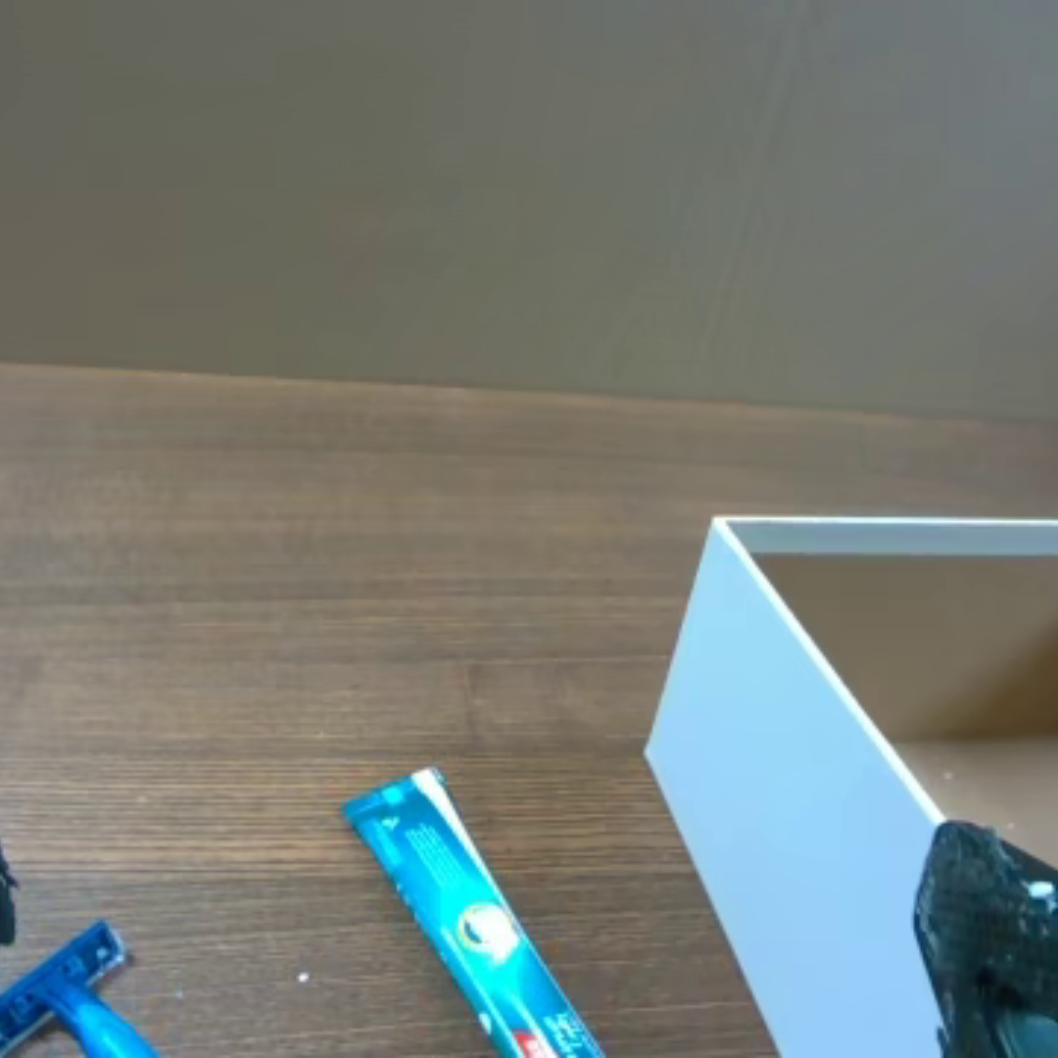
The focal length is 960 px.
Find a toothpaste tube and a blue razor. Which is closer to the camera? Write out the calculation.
Toothpaste tube: pixel (409, 824), depth ≈ 29.9 cm
Blue razor: pixel (48, 994), depth ≈ 23.7 cm
Comparison: 23.7 < 29.9
Closer to the camera: blue razor
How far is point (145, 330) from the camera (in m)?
0.579
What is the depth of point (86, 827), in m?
0.295
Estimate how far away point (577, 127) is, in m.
0.544
